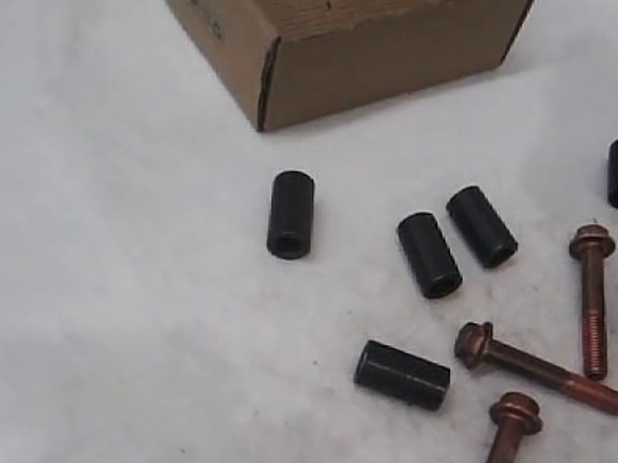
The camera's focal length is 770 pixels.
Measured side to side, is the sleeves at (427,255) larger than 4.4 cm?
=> No
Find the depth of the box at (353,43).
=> 33.3 cm or so.
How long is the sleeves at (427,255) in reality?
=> It's 3.6 cm long.
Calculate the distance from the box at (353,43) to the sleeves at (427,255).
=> My estimate is 9.8 cm.
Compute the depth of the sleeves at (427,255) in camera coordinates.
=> 31.7 cm, roughly.
